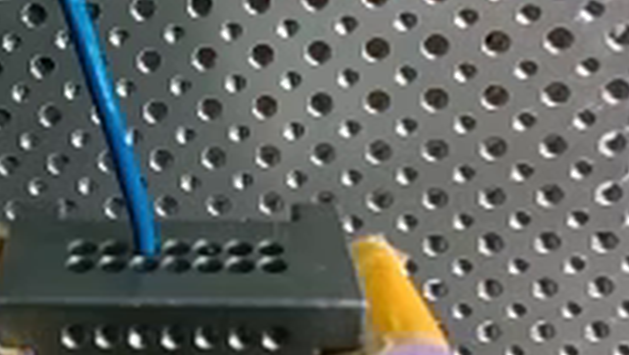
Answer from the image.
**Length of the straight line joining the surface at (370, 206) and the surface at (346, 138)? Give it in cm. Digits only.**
3.1

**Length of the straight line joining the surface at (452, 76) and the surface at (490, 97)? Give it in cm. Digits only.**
1.8

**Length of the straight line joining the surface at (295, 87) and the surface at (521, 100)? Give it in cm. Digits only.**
7.8

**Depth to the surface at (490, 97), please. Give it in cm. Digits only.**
38.0

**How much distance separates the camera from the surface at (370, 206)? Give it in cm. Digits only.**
39.6

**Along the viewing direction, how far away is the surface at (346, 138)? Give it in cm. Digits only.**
38.1

